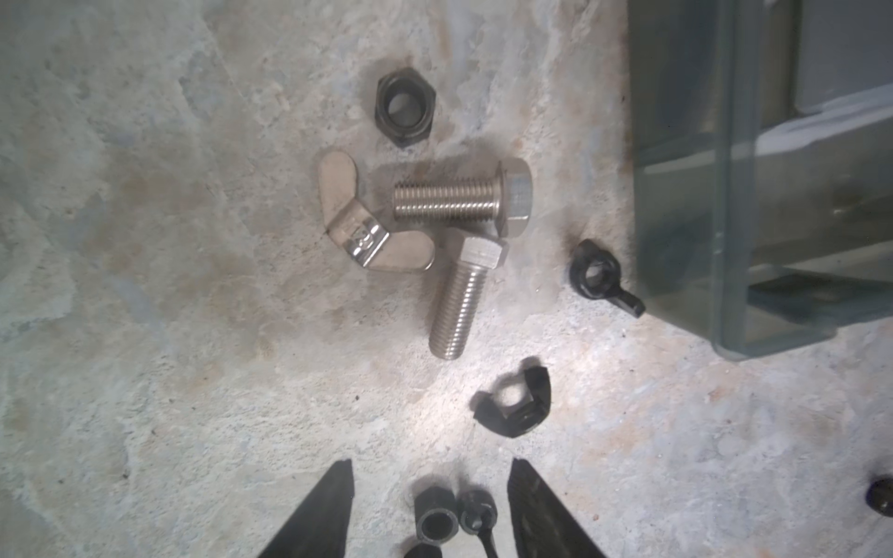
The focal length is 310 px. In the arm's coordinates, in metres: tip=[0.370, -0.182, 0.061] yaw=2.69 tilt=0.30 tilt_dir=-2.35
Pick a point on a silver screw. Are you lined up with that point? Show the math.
Silver screw: at (479, 252)
Going straight down, the gripper lands at: (417, 390)
Error right in the image ≈ 0.022 m
Error up in the image ≈ 0.060 m
Image right, in the arm's axes = (cos(yaw), sin(yaw)) = (cos(2.69), sin(2.69)) = (-0.900, 0.436)
Image up, in the arm's axes = (-sin(yaw), cos(yaw)) = (-0.436, -0.900)
Move = error right × image right + error up × image up = 0.022 × (-0.900, 0.436) + 0.060 × (-0.436, -0.900) = (-0.046, -0.044) m
New position = tip + move = (0.370, -0.182) + (-0.046, -0.044) = (0.324, -0.226) m
Distance to move = √((-0.046)² + (-0.044)²) = 0.064 m
Lined up (within 0.02 m)? 0.064 ≥ 0.02, so no
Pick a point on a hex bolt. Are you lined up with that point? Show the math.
Hex bolt: at (497, 198)
Going straight down, the gripper lands at: (417, 390)
Error right in the image ≈ 0.029 m
Error up in the image ≈ 0.078 m
Image right, in the arm's axes = (cos(yaw), sin(yaw)) = (cos(2.69), sin(2.69)) = (-0.900, 0.436)
Image up, in the arm's axes = (-sin(yaw), cos(yaw)) = (-0.436, -0.900)
Move = error right × image right + error up × image up = 0.029 × (-0.900, 0.436) + 0.078 × (-0.436, -0.900) = (-0.060, -0.058) m
New position = tip + move = (0.370, -0.182) + (-0.060, -0.058) = (0.310, -0.240) m
Distance to move = √((-0.060)² + (-0.058)²) = 0.083 m
Lined up (within 0.02 m)? 0.083 ≥ 0.02, so no
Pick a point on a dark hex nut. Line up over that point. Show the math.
Dark hex nut: at (435, 502)
Going straight down, the gripper lands at: (417, 390)
Error right in the image ≈ 0.008 m
Error up in the image ≈ -0.056 m
Image right, in the arm's axes = (cos(yaw), sin(yaw)) = (cos(2.69), sin(2.69)) = (-0.900, 0.436)
Image up, in the arm's axes = (-sin(yaw), cos(yaw)) = (-0.436, -0.900)
Move = error right × image right + error up × image up = 0.008 × (-0.900, 0.436) + (-0.056) × (-0.436, -0.900) = (0.017, 0.054) m
New position = tip + move = (0.370, -0.182) + (0.017, 0.054) = (0.387, -0.128) m
Distance to move = √(0.017² + 0.054²) = 0.057 m
Lined up before the move (within 0.02 m)? 0.057 ≥ 0.02, so no
